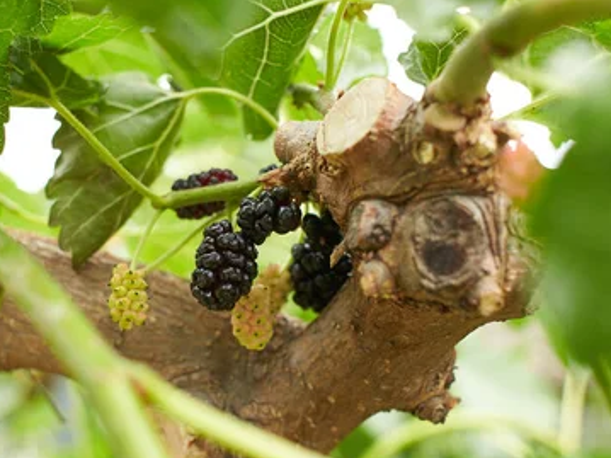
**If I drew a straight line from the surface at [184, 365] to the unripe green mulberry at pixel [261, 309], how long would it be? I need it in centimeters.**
3.6 centimetres

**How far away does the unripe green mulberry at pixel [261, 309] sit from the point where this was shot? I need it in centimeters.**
37.8 centimetres

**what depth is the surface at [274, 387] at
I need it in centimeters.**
38.3 centimetres

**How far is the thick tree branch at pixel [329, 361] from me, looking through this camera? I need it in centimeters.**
36.6 centimetres

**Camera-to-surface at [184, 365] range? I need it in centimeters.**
40.1 centimetres

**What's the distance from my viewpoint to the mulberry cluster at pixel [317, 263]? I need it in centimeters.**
37.4 centimetres

